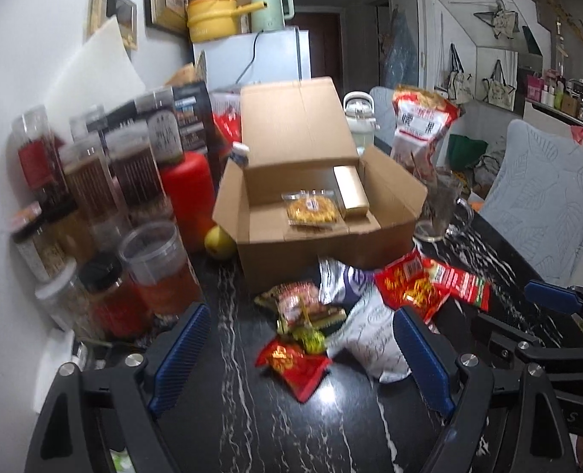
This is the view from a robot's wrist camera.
What depth does the camera see the wrapped cake at (x=312, y=209) at?
I'd estimate 0.452 m.
How much farther into the scene does the point at (x=320, y=194) lie than the point at (x=245, y=257)?
My estimate is 0.202 m.
Depth reading at the gold bar at (x=352, y=193)?
Roughly 0.457 m.
